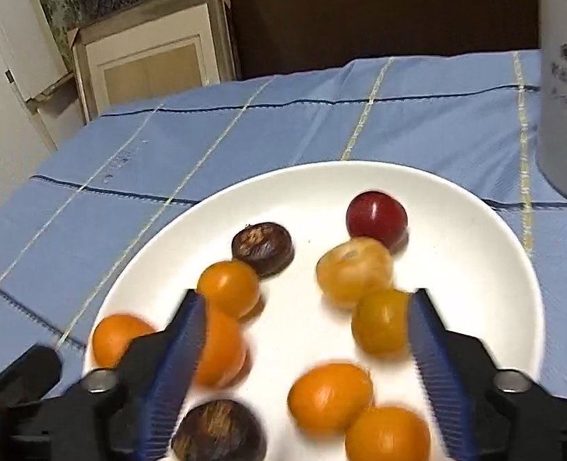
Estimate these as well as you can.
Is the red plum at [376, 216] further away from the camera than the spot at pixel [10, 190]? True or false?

False.

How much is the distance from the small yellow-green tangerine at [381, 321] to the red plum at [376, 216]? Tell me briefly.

Roughly 0.074 m.

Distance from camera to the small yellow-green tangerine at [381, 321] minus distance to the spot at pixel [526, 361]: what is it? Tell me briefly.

About 0.035 m further away.

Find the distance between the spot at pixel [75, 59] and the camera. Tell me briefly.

1.292 m, roughly.

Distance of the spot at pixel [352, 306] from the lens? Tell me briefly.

I'd estimate 0.229 m.

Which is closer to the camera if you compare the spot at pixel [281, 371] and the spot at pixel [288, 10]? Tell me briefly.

Should be the spot at pixel [281, 371].

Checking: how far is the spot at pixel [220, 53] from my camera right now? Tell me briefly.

The spot at pixel [220, 53] sits about 1.085 m away.

